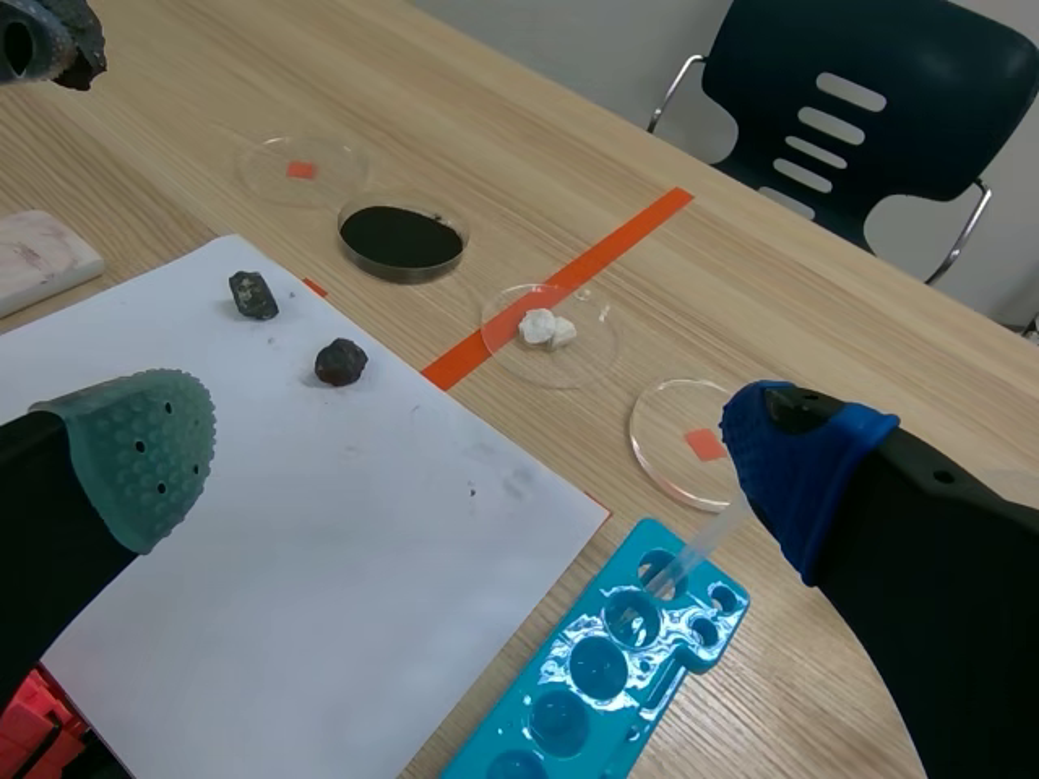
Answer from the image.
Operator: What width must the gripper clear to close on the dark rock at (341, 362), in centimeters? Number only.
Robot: 2.5
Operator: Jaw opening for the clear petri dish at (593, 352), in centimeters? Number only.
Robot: 8.9
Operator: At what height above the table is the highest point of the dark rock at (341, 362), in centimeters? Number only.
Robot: 1.6
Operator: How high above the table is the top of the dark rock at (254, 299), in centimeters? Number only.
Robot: 2.1
